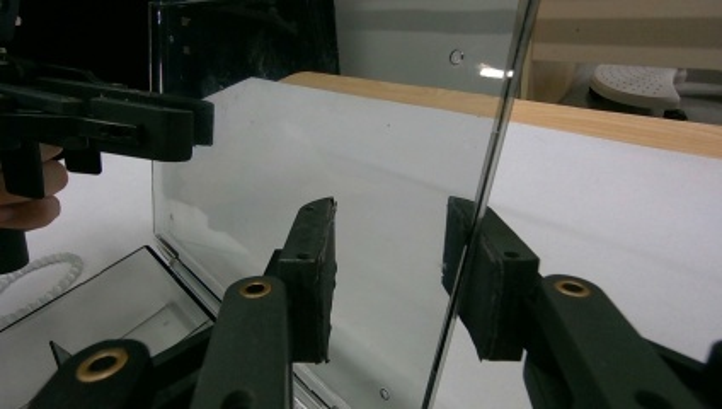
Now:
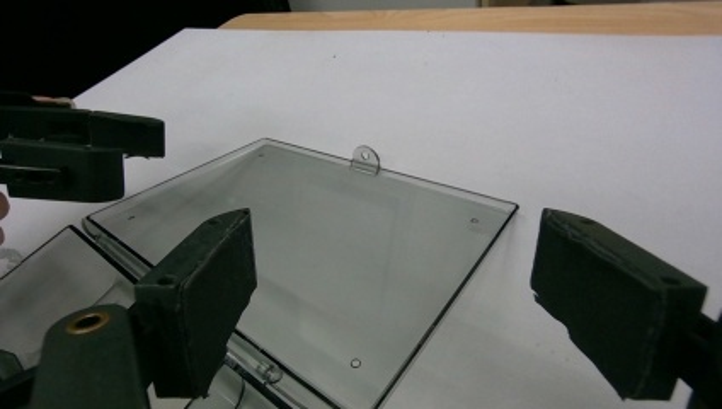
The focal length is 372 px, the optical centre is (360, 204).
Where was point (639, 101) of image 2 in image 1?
[675, 213]
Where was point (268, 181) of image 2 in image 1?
hidden
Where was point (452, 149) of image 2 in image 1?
hidden
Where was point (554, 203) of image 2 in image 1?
hidden
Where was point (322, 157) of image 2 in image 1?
hidden
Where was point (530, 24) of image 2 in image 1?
[572, 123]
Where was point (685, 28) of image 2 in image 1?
[720, 150]
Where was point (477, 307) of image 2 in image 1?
[510, 386]
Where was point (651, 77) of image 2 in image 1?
[687, 192]
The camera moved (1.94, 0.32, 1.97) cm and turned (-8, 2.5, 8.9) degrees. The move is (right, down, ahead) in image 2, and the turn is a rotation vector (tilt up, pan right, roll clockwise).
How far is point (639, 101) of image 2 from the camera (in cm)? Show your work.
Same point in image 1: (675, 213)
Lens distortion: small
Corrected for the turn = (675, 213) rotated by (8, -2.5, -8.9) degrees = (646, 115)
Disparity in y = 115 - 101 = 14 px
Pixels from centre = 115 - 204 = -89 px
Depth = (focal length * move down - pixels from centre * move ahead) / disparity = (372 * 0.32 - (-89) * 1.97) / 14 = (119.04 - (-175.33)) / 14 = 294.37 / 14 = 21.0 cm
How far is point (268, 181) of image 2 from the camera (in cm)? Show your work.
Same point in image 1: hidden, so can't triangulate
Depth ≈ 24.1 cm
